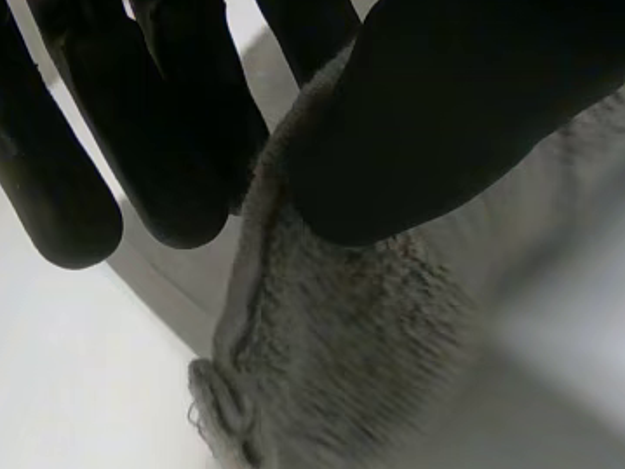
> Estimate how far from the lens the point at 453,459 is.
20.3 cm
> Need depth of the point at 611,300 from the camera.
20.8 cm
> Looking at this photo, what's the depth of the point at 195,318?
31.7 cm
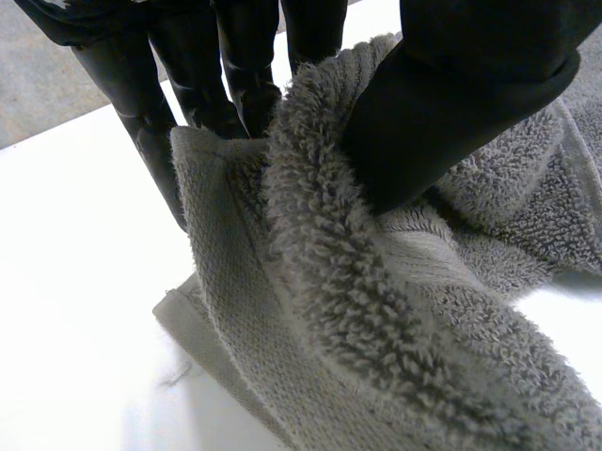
> Estimate how far from the lens the point at 78,227 is.
32.2 cm
> Need depth of the point at 9,107 from the camera.
56.7 cm
> Looking at this photo, what's the depth of the point at 49,45?
54.6 cm
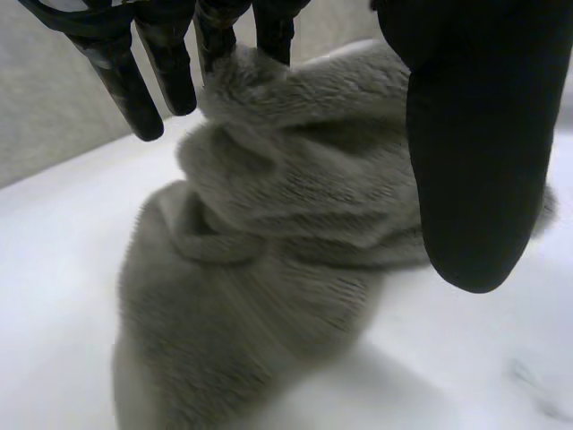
> Estimate how far from the lens the point at 457,359 is.
19.5 cm
> Need depth of the point at 299,21 from the camera.
80.2 cm
> Looking at this photo, what's the depth of the point at 109,219?
34.9 cm
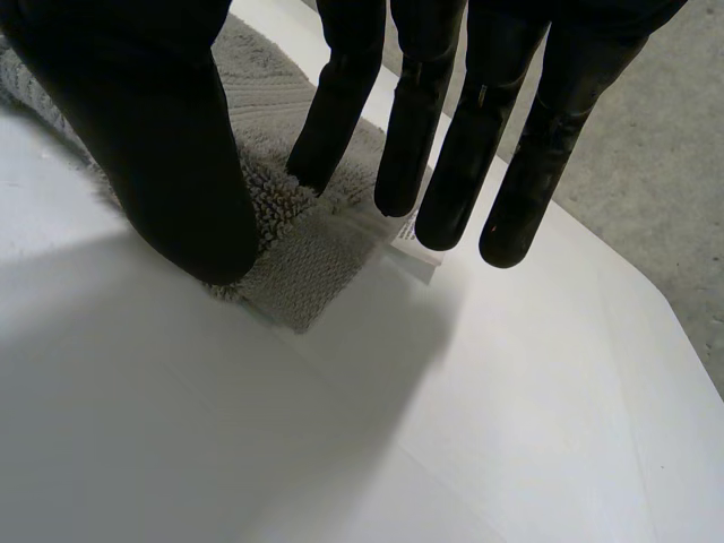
> Estimate how far from the lens the point at 649,290 is.
50.6 cm
> Need depth of the point at 459,440 from the camera.
13.1 cm
> Looking at this photo, what's the depth of the point at 292,527?
8.8 cm
